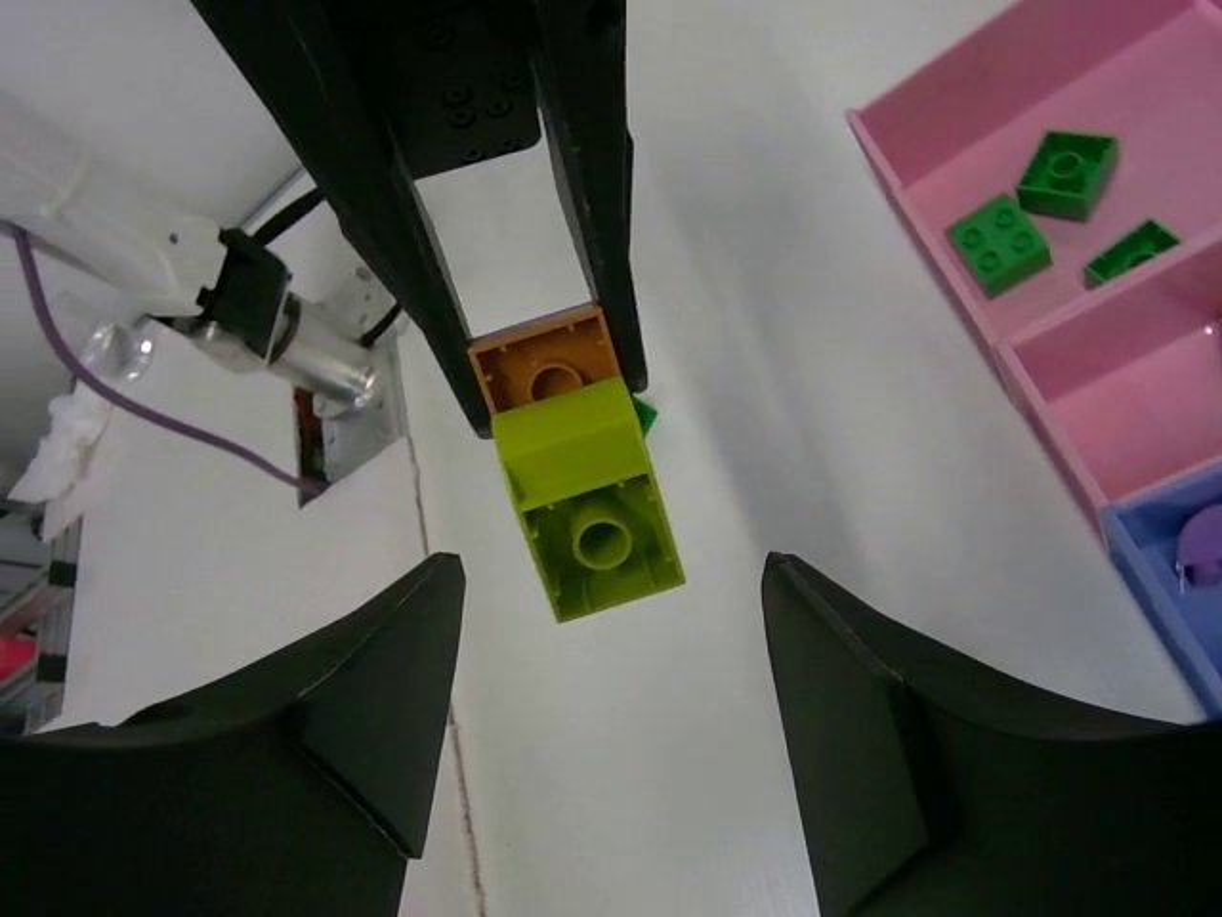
(1) Checking: how far is the orange brick seen at (x=554, y=354) from my camera right now? Tell me briefly.
Solution: The orange brick seen at (x=554, y=354) appears at a camera distance of 178 mm.
(2) Checking: how far is the green brick seen at (x=575, y=457) from my camera right now? Tell me briefly.
Solution: The green brick seen at (x=575, y=457) appears at a camera distance of 166 mm.
(3) Checking: how far is the green lego seen at (x=999, y=243) from my camera right now? Tell me briefly.
Solution: The green lego seen at (x=999, y=243) appears at a camera distance of 355 mm.
(4) For a two-finger grasp, how wide is the orange brick seen at (x=554, y=354)? Tell me briefly.
Solution: The width of the orange brick seen at (x=554, y=354) is 19 mm.
(5) Looking at the picture, what's the actual width of the green brick seen at (x=575, y=457)? Tell me briefly.
Solution: The estimated width of the green brick seen at (x=575, y=457) is 32 mm.
(6) What is the length of the orange brick seen at (x=554, y=354) at its widest or tallest, whichever is longer? Tell me briefly.
Solution: At its longest, the orange brick seen at (x=554, y=354) measures roughly 32 mm.
